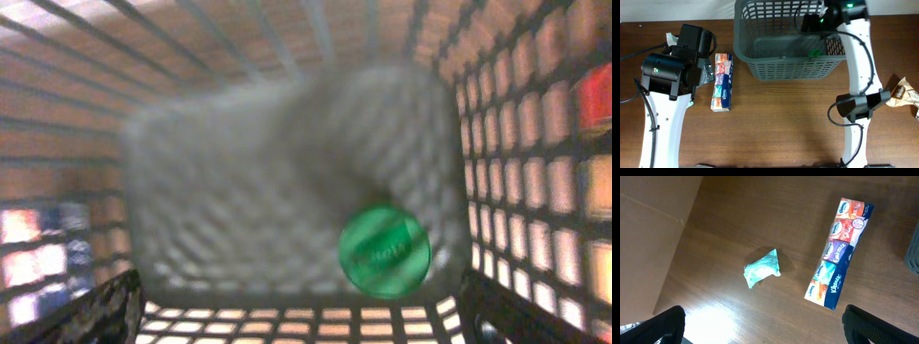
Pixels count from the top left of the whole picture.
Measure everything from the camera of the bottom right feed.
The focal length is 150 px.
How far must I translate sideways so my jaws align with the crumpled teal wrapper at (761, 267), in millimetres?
I'd say 23 mm to the left.
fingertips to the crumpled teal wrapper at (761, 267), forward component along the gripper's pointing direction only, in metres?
0.305 m in the pointing direction.
